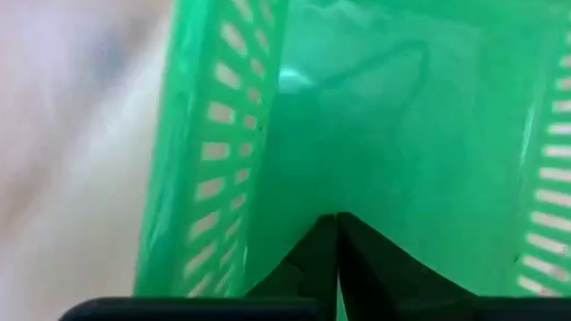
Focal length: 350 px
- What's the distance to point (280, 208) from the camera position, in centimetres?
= 11.0
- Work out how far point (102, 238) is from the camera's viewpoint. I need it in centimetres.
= 9.2
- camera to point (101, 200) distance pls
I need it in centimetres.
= 9.1
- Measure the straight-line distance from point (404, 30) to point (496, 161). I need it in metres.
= 0.059
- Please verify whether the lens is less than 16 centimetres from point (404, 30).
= yes
